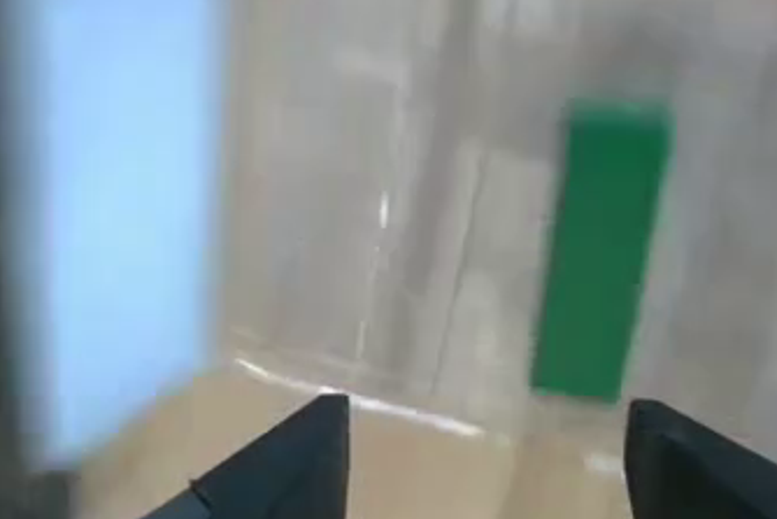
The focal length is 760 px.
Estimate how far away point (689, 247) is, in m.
0.198
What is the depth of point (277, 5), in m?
0.201
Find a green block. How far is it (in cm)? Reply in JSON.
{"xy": [615, 131], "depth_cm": 19.1}
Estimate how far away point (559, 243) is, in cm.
20.3
